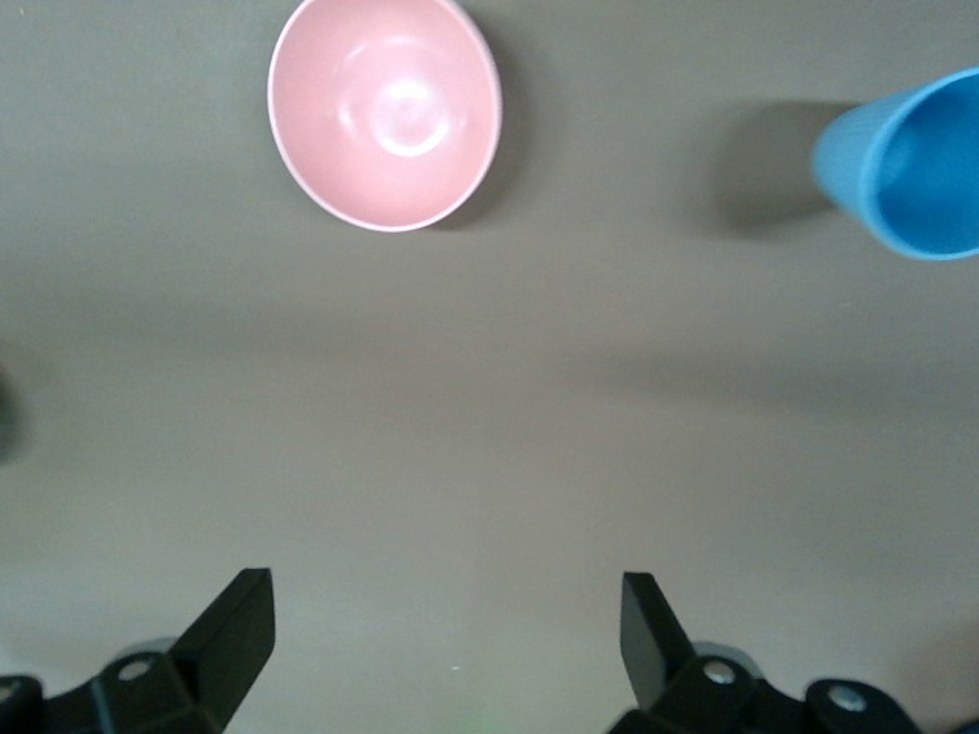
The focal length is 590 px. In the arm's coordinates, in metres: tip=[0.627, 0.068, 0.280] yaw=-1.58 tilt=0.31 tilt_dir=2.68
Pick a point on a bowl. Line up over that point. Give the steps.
Bowl: pixel (386, 103)
Spot straight below the gripper: (527, 301)
Gap right in the picture ≈ -0.089 m
Gap up in the picture ≈ 0.133 m
Picture right, in the arm's axes = (cos(yaw), sin(yaw)) = (cos(-1.58), sin(-1.58)) = (-0.009, -1.000)
Picture up, in the arm's axes = (-sin(yaw), cos(yaw)) = (1.000, -0.009)
Move = gap right × picture right + gap up × picture up = -0.089 × (-0.009, -1.000) + 0.133 × (1.000, -0.009) = (0.134, 0.088) m
Target = tip + move = (0.627, 0.068) + (0.134, 0.088) = (0.761, 0.156) m
Length of the move = √(0.134² + 0.088²) = 0.160 m
Already lined up (within 0.02 m)? 0.160 ≥ 0.02, so no
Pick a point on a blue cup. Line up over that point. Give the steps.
Blue cup: pixel (895, 161)
Spot straight below the gripper: (527, 301)
Gap right in the picture ≈ 0.225 m
Gap up in the picture ≈ 0.097 m
Picture right, in the arm's axes = (cos(yaw), sin(yaw)) = (cos(-1.58), sin(-1.58)) = (-0.009, -1.000)
Picture up, in the arm's axes = (-sin(yaw), cos(yaw)) = (1.000, -0.009)
Move = gap right × picture right + gap up × picture up = 0.225 × (-0.009, -1.000) + 0.097 × (1.000, -0.009) = (0.095, -0.226) m
Target = tip + move = (0.627, 0.068) + (0.095, -0.226) = (0.722, -0.158) m
Length of the move = √(0.095² + (-0.226)²) = 0.245 m
Already lined up (within 0.02 m)? 0.245 ≥ 0.02, so no
